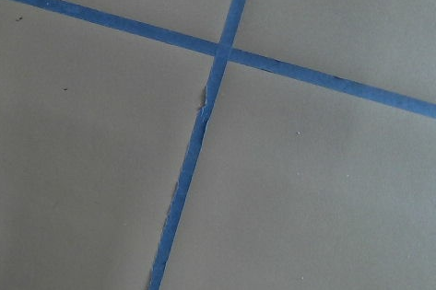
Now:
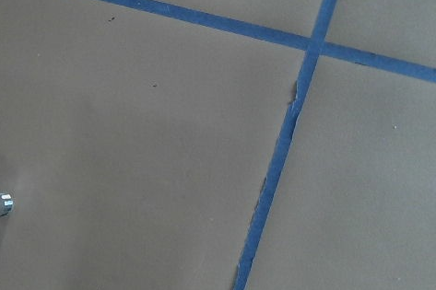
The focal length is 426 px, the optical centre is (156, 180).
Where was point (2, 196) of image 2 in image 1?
out of view
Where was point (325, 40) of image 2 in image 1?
[233, 46]
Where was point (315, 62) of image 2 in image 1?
[224, 68]
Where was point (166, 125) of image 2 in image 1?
[78, 130]
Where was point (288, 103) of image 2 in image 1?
[198, 108]
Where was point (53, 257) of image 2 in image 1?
out of view
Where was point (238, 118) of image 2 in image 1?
[149, 123]
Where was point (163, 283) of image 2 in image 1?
[78, 289]
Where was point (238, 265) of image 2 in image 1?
[151, 269]
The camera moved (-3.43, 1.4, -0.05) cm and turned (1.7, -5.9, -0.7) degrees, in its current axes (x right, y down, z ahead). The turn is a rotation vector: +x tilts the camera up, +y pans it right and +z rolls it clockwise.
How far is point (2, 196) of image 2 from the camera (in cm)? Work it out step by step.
In image 1: out of view, so can't triangulate
Depth by eye ≈ 35.5 cm
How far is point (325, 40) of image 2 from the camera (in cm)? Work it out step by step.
In image 1: (233, 46)
Lens distortion: small
With the camera's turn undone = (233, 46) rotated by (-1.7, 5.9, 0.7) degrees = (280, 58)
Disparity in x = 280 - 325 = -45 px
Pixels from centre = 280 - 156 = 124 px
Depth = (focal length * move right - pixels from centre * move ahead) / disparity = (426 * (-3.43) - 124 * (-0.05)) / (-45) = (-1461.18 - (-6.2)) / (-45) = -1454.98 / (-45) = 32.3 cm
